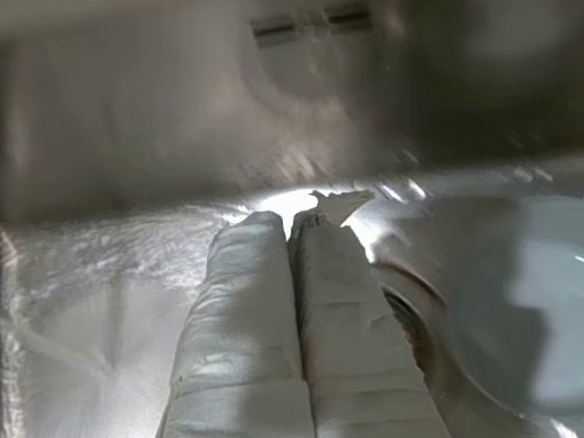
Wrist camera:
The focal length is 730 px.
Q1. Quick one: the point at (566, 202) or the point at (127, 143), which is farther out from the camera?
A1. the point at (566, 202)

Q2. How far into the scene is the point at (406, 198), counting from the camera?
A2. 474 mm

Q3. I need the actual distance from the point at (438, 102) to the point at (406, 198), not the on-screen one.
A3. 100 mm

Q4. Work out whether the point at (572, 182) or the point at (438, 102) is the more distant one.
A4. the point at (572, 182)

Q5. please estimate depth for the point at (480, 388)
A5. 447 mm

